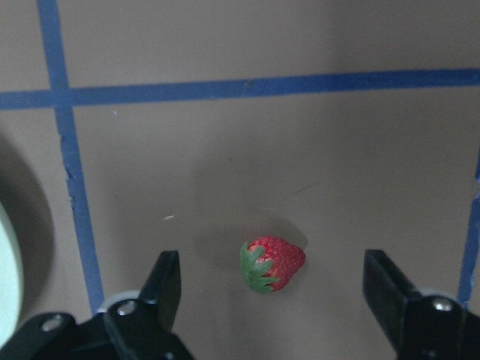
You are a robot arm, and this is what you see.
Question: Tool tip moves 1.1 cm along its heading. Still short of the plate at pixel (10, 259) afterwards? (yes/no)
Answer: yes

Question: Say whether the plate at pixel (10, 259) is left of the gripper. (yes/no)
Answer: yes

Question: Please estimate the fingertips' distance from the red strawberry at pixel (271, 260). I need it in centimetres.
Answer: 3.7 cm.

